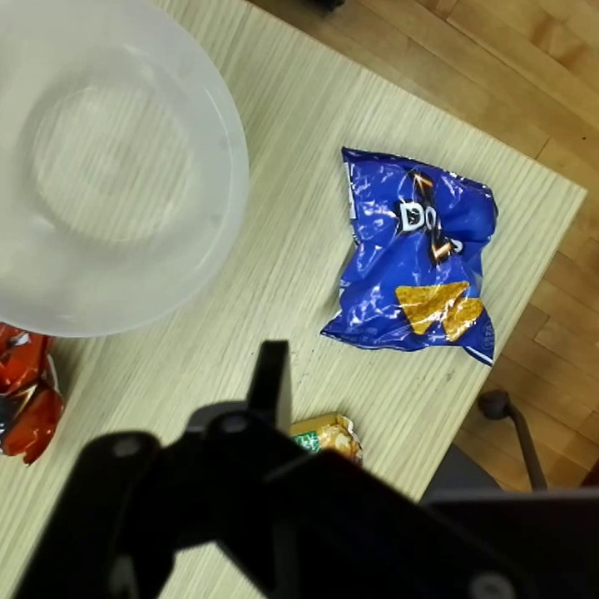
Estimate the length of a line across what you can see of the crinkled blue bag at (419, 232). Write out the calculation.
Actual size ~ 13.6 cm
Edge pixels: (406, 350), (428, 165)
Size in pixels = sqrt((428 - 406)**2 + (350 - 165)**2) = 186 px
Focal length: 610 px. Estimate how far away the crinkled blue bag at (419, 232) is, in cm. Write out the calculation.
Depth = focal length * actual size / size in pixels = 610 * 13.6 / 186 = 44.6 cm
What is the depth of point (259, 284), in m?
0.454
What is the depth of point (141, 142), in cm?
42.6
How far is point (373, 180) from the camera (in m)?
0.417
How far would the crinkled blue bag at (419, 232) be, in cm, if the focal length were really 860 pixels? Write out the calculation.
Depth = focal length * actual size / size in pixels = 860 * 13.6 / 186 = 62.9 cm
